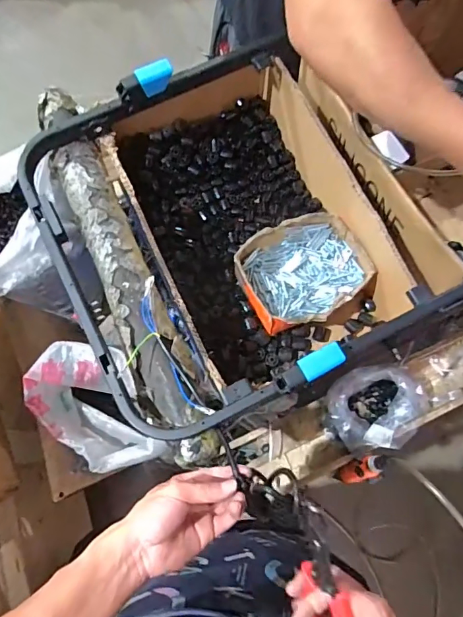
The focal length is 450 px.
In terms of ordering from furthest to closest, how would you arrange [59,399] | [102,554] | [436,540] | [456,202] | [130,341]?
1. [436,540]
2. [456,202]
3. [59,399]
4. [130,341]
5. [102,554]

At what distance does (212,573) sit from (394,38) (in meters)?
0.65

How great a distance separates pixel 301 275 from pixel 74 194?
37.9 cm

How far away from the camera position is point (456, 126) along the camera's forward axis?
17.45 inches

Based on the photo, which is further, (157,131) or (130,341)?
(157,131)

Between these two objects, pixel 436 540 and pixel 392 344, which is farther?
pixel 436 540

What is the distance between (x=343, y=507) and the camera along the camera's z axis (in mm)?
1340

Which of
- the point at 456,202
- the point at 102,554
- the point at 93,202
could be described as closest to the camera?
the point at 102,554

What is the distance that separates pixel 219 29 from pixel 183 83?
0.41 m

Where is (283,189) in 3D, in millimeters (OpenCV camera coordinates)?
(97, -222, 848)

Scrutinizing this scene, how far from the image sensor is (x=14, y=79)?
2145 millimetres

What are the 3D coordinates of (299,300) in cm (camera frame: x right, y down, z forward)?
(11.1, -1.2, 74.6)

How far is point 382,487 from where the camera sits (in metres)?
1.33

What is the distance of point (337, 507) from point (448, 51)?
3.908 ft

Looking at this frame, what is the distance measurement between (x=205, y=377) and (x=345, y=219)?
35.7 cm

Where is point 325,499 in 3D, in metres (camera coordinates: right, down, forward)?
(0.276, 0.561, 1.333)

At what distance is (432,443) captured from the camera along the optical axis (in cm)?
144.6

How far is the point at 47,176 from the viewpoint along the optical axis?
701mm

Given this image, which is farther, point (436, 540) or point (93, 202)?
point (436, 540)

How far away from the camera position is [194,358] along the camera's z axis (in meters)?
0.61

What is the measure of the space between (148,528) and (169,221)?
522 mm

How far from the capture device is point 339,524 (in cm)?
133.8

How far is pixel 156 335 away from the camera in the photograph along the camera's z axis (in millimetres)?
595
